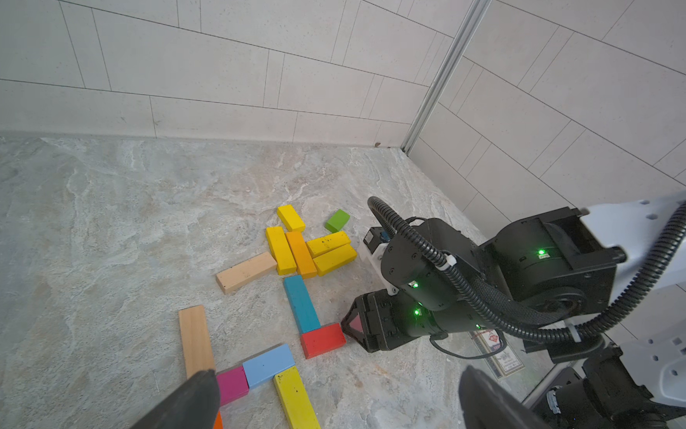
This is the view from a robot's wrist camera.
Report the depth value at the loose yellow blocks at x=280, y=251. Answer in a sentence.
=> The loose yellow blocks at x=280, y=251 sit about 44.2 centimetres away.
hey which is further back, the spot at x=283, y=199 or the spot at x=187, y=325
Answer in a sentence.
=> The spot at x=283, y=199 is the farther one.
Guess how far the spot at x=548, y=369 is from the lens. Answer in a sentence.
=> That's 46.6 centimetres.
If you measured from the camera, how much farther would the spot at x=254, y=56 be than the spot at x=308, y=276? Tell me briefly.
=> About 13.7 centimetres further away.
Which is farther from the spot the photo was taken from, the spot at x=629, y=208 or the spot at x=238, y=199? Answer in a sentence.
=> The spot at x=238, y=199 is further away.
